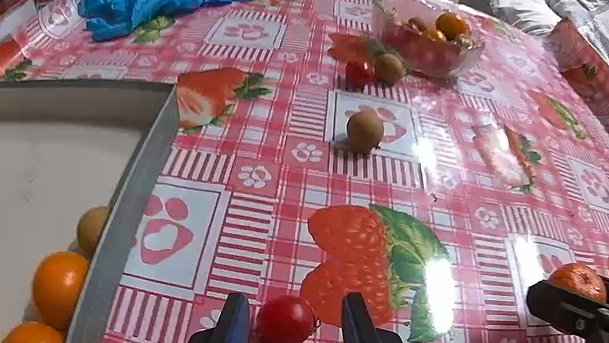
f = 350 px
In the frame, the blue cloth at (113,5) relative to the red tomato at (286,320) is on the left.
the red tomato at (286,320) is the destination; in depth from the camera, the brown fruit at (365,127) goes closer
Along the camera's depth axis, the red tomato at (286,320) relative to the blue cloth at (113,5) is closer.
To reach the blue cloth at (113,5), the brown fruit at (365,127) would have to move horizontally in the image, toward the left.
Toward the red tomato at (286,320), the brown fruit at (365,127) must move in the image in this vertical direction: down.
